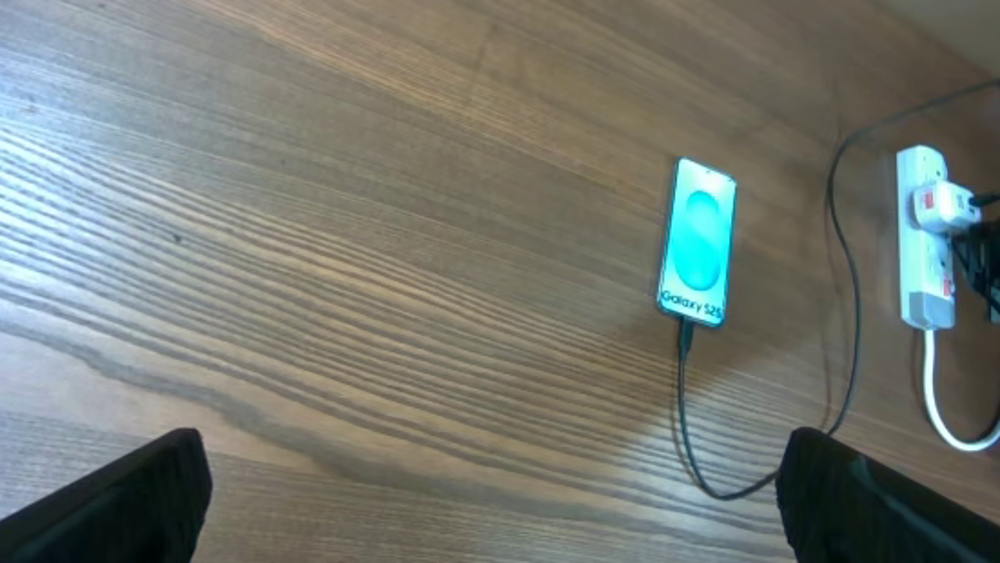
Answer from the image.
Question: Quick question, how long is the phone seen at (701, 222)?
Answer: roughly 143 mm

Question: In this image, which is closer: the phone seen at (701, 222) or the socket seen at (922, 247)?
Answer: the phone

